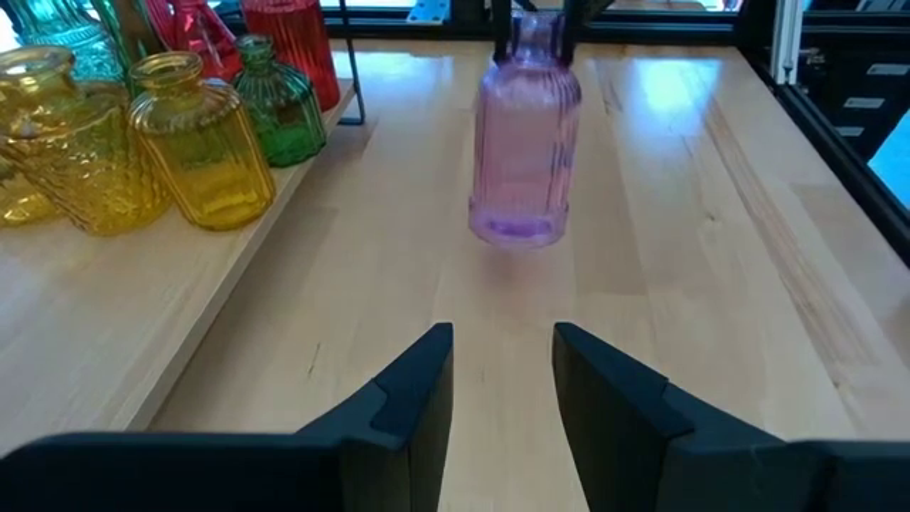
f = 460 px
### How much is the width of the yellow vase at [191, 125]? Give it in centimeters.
Roughly 5.8 cm

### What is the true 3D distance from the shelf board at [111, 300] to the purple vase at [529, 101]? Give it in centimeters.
Roughly 25.6 cm

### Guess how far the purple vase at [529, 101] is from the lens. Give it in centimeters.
Roughly 23.8 cm

